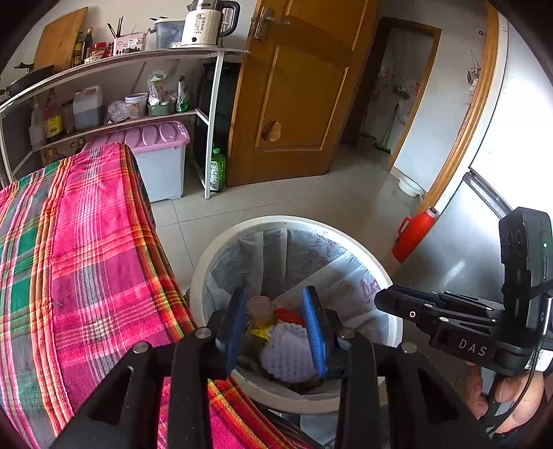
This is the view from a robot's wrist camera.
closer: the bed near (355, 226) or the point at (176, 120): No bed in view.
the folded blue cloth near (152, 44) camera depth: Not in frame.
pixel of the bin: (376, 269)
